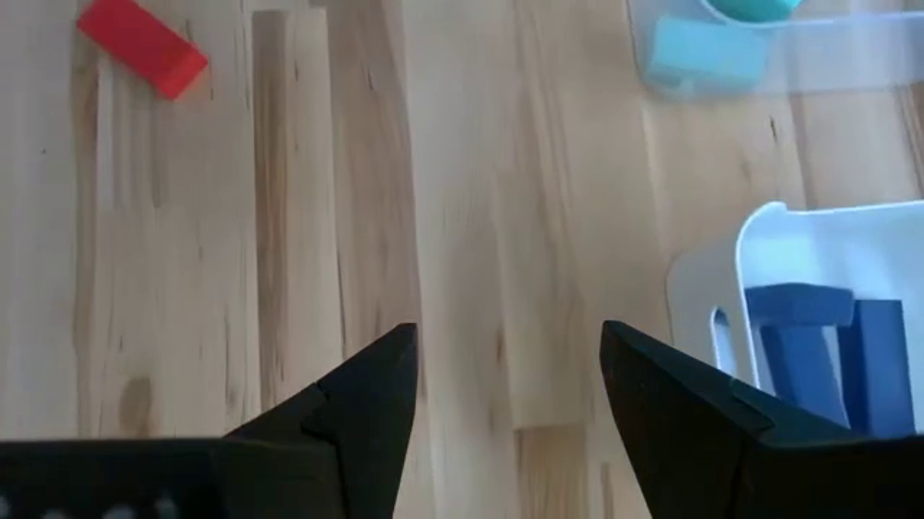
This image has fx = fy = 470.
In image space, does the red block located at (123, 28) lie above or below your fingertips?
Above.

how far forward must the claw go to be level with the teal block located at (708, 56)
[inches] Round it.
Approximately 7 inches.

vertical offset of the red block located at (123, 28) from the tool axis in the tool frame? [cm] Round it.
9 centimeters up.

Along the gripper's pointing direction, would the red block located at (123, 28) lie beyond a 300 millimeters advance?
No.

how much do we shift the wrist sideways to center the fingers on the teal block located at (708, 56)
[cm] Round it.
12 centimeters to the right.

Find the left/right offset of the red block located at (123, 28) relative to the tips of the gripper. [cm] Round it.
20 centimeters to the left.

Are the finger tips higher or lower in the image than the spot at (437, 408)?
Higher.

